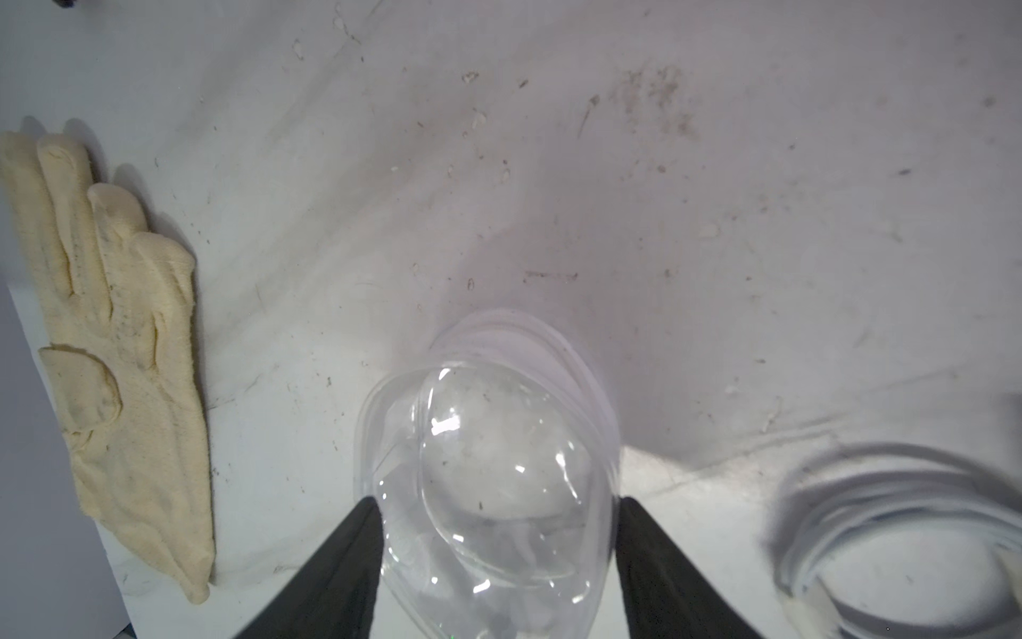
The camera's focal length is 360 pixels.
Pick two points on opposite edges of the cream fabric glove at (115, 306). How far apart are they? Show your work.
Actual size ≈ 25.1 cm
Edge pixels: (81, 146), (174, 578)
Apparent size = √((174 - 81)² + (578 - 146)²) = 442 px
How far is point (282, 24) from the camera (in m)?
0.12
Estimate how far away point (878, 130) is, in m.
0.08
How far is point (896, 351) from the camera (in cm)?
8.3
